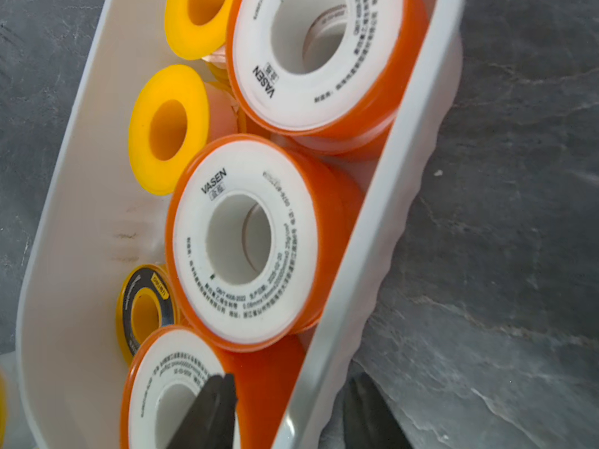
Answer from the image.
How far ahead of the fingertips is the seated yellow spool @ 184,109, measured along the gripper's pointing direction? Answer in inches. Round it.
4 inches.
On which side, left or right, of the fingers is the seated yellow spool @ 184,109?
Should be left.
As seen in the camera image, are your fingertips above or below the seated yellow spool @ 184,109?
In the camera image, the fingertips are below the seated yellow spool @ 184,109.
